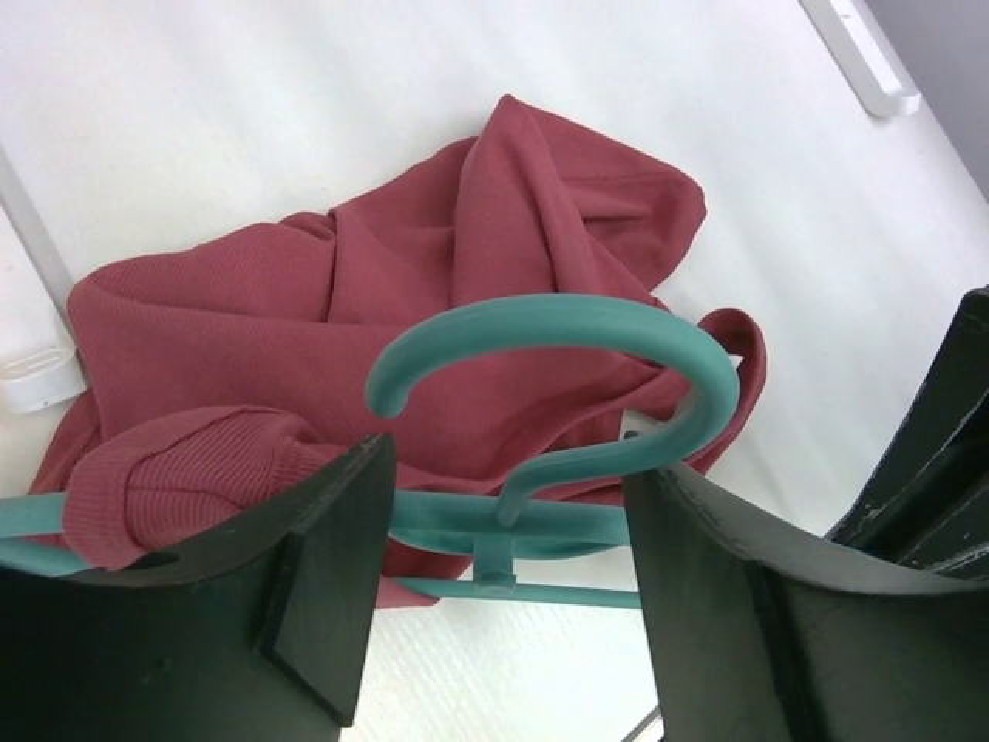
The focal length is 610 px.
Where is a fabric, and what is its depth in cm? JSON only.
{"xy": [227, 351], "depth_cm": 22.7}
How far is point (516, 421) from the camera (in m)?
0.29
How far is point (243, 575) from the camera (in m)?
0.07
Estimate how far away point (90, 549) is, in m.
0.14
